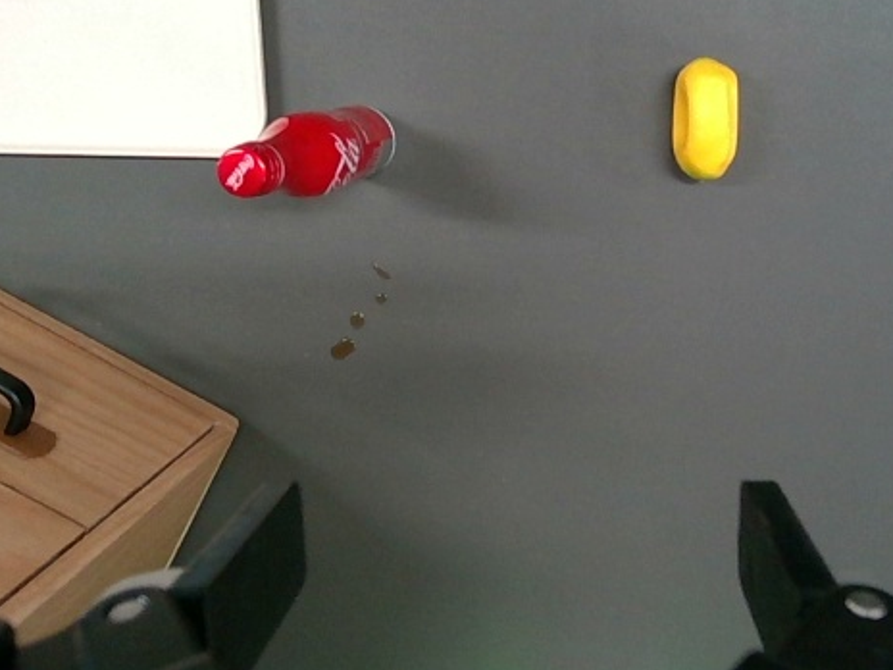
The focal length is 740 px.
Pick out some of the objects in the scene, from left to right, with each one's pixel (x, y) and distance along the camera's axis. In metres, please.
1. red coca-cola bottle: [314, 153]; 0.427 m
2. yellow plastic object: [707, 91]; 0.489 m

